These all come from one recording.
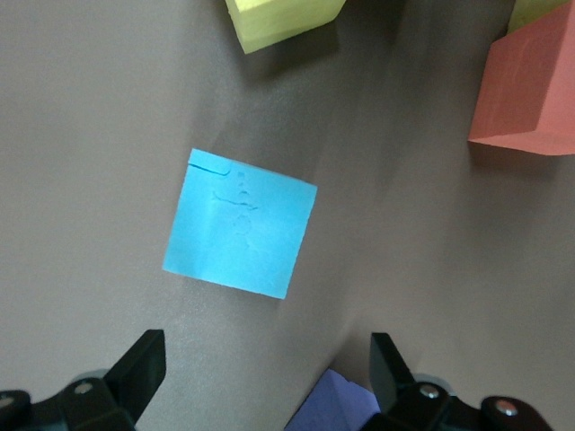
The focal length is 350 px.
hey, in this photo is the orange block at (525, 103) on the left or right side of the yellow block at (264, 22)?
right
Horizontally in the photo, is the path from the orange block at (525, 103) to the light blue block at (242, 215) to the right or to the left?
left
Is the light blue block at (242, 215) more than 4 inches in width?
no
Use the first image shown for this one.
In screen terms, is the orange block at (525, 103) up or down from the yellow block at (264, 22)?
down
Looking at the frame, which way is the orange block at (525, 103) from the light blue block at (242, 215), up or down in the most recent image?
up
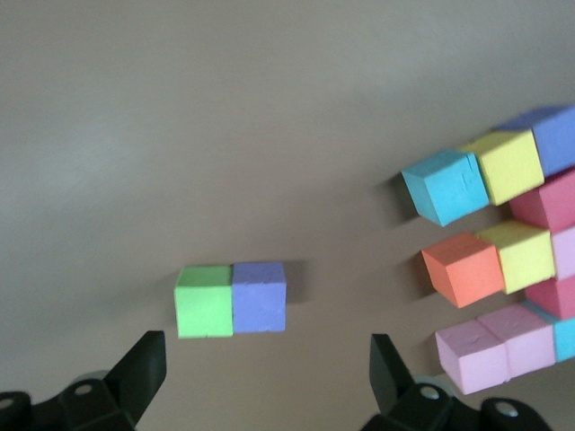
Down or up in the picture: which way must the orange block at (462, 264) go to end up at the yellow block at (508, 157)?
up
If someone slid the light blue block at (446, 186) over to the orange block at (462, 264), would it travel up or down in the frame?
down
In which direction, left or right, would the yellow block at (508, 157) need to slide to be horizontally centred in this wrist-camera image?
left
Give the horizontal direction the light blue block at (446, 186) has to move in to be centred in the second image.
left
